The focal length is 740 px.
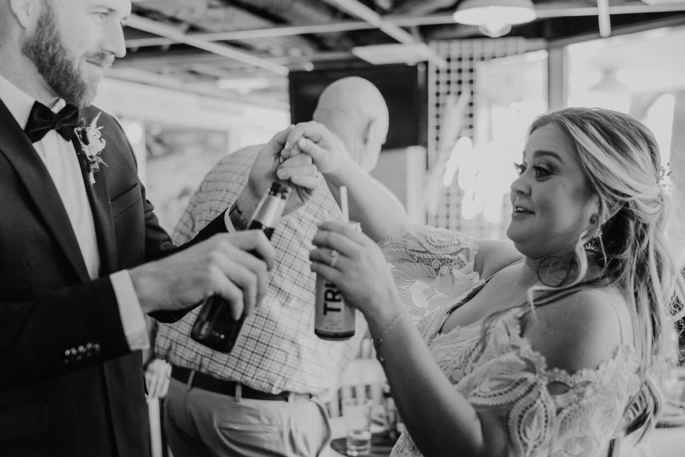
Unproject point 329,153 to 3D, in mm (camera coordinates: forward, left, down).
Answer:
(1756, 32, -178)

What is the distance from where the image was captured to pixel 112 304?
1114mm

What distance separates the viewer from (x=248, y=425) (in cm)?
249

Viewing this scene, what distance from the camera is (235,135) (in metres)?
10.1

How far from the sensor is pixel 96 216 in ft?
4.71

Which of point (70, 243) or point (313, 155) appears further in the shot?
point (313, 155)

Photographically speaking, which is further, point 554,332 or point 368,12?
point 368,12

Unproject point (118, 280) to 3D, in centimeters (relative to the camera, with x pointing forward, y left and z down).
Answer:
(113, 35, 8)

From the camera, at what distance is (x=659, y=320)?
151 centimetres

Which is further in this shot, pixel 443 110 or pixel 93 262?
pixel 443 110

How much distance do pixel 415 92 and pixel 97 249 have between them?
3.20 metres

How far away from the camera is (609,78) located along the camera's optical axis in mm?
5902

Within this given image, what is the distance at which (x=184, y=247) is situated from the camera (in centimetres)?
157

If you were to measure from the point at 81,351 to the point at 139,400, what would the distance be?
0.42 metres

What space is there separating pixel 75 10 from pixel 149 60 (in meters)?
5.87

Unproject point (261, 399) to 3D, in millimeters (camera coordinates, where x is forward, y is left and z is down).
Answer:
(2509, 276, 585)

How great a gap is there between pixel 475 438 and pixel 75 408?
72 centimetres

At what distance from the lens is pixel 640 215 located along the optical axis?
1535 millimetres

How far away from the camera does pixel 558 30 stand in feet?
19.3

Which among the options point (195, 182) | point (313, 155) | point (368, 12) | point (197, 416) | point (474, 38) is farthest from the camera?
point (195, 182)

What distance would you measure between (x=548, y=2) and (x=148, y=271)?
4.54m

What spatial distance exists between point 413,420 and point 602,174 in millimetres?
651

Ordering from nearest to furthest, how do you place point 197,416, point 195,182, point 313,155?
point 313,155 → point 197,416 → point 195,182
